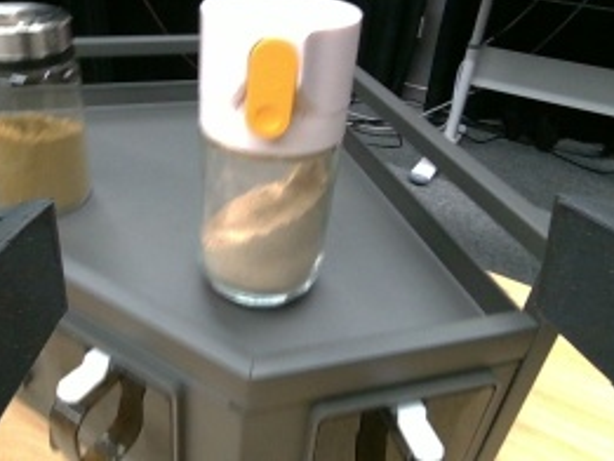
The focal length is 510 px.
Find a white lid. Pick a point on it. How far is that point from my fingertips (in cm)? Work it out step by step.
Where the fingertips would meet: at (293, 208), depth: about 11.2 cm
White lid: at (307, 24), depth: about 16.6 cm
Ahead = object depth - fingertip depth = 16.6 - 11.2 = 5.4 cm
Right of the fingertips: about 0.9 cm
Down from the fingertips: about -5.7 cm
Distance = sqrt(ahead^2 + right^2 + down^2) = sqrt(5.4^2 + 0.9^2 + (-5.7)^2) = 7.9 cm
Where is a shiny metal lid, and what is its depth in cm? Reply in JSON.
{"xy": [3, 31], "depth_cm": 23.6}
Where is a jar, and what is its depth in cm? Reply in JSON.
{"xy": [19, 74], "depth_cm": 24.5}
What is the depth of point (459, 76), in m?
2.258
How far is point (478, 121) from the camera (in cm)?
256.9
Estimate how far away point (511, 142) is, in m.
2.447
